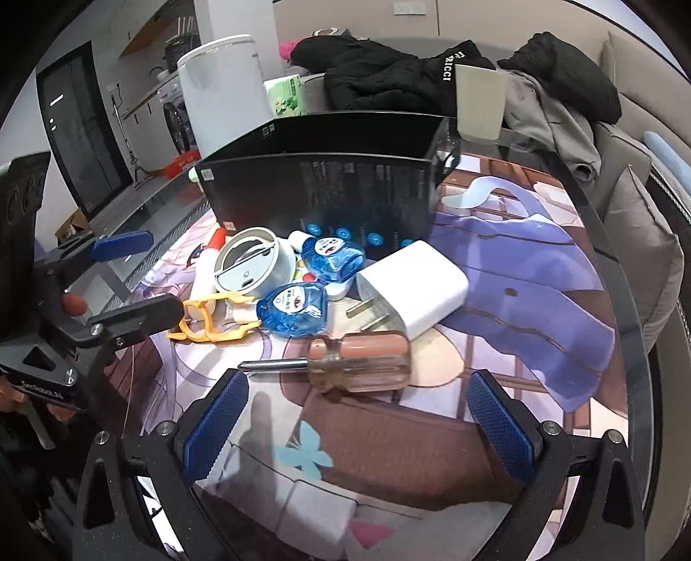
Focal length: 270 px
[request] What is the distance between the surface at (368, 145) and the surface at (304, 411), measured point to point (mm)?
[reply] 227mm
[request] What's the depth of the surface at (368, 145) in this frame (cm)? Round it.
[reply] 22cm
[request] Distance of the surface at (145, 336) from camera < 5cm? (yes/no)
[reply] no
